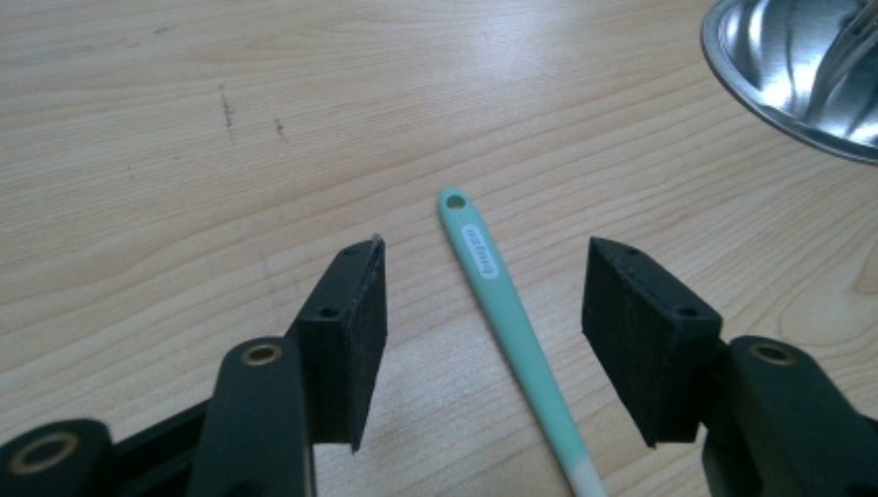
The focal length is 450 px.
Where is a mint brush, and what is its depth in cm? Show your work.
Location: (508, 311)
Edges: (502, 352), (534, 338)
Span in pixels = sqrt((534 - 502)^2 + (352 - 338)^2) = 35 px
Real span: about 1.2 cm
Depth = focal length * real span / span in pixels = 450 * 1.2 / 35 = 15.4 cm
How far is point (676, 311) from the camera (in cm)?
7.0
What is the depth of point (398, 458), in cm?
13.6
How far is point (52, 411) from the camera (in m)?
0.14
